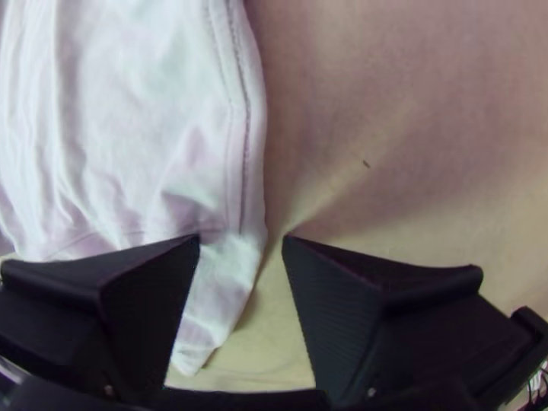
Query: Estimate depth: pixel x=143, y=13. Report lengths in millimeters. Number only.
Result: 78
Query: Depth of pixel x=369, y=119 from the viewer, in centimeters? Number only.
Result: 8.7
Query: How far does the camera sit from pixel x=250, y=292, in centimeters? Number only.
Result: 13.9
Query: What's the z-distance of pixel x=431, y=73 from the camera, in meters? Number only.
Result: 0.074
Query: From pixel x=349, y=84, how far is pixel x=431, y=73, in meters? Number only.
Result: 0.033
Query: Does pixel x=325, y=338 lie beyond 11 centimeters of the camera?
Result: No.
